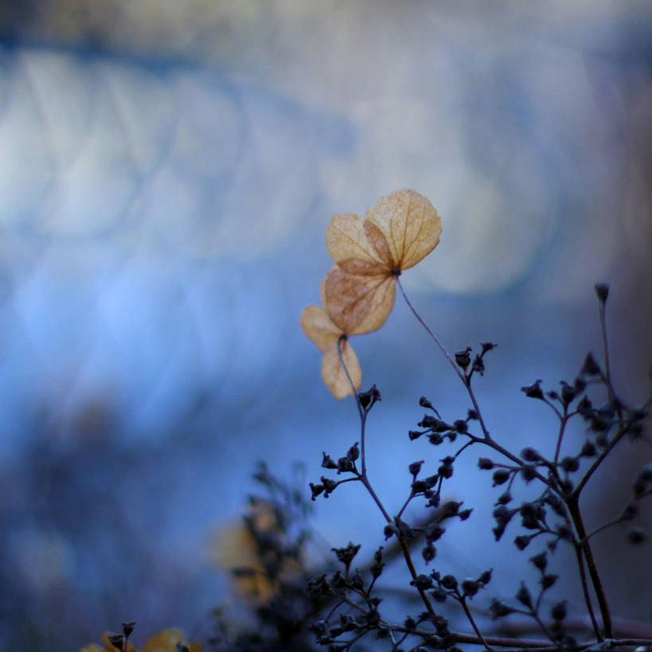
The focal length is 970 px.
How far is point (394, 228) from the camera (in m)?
0.199
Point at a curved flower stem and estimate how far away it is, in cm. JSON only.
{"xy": [590, 565], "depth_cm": 16.0}
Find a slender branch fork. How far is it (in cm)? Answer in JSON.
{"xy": [516, 459], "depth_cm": 16.8}
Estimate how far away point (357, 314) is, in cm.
20.6
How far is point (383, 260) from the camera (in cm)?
20.2
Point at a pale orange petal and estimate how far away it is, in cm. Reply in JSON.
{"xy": [407, 226], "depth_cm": 19.8}
